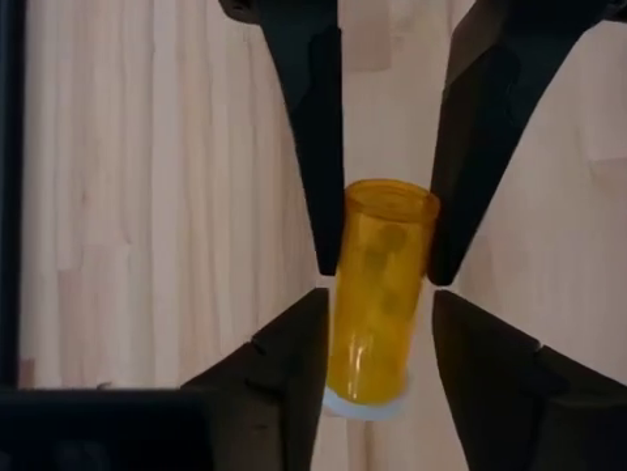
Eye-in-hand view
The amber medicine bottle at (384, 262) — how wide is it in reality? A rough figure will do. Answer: 2cm
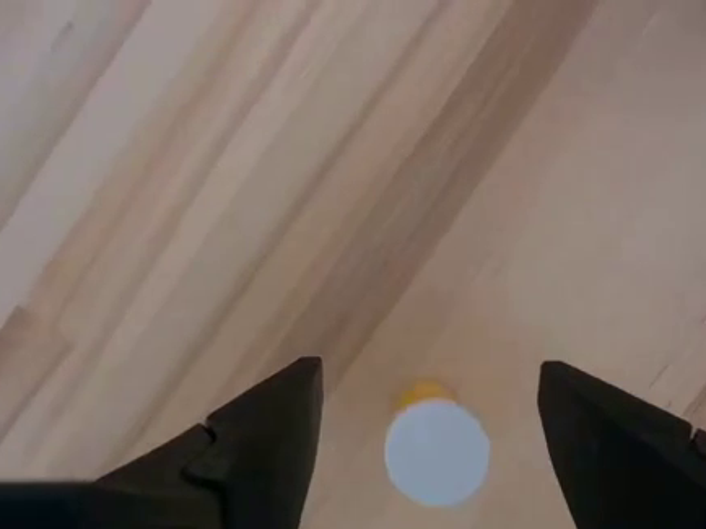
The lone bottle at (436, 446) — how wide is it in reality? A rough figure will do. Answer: 3cm
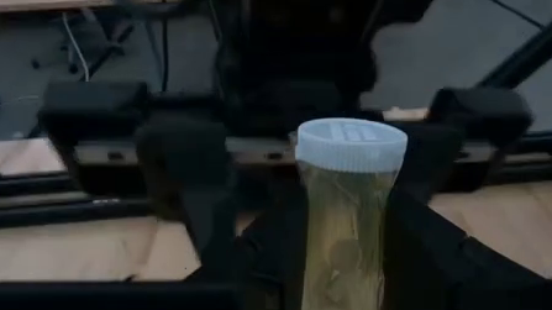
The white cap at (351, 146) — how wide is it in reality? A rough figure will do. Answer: 3cm
